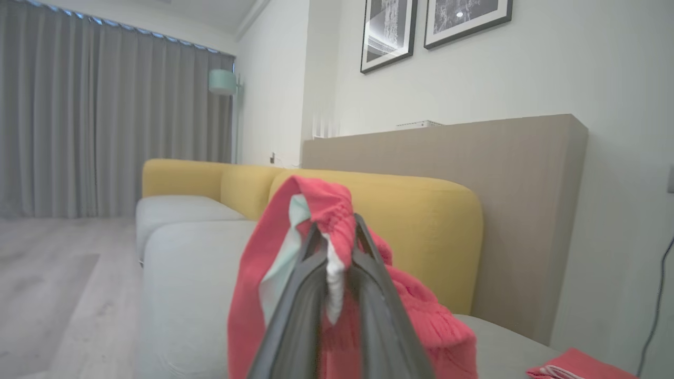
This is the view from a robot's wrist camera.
What distance separates the point at (173, 225) from the camera? Give it in feet. Number only.

4.1

Could you estimate how far the red cloth at (574, 366) is from the camera? Give it in feet. Number only.

1.3

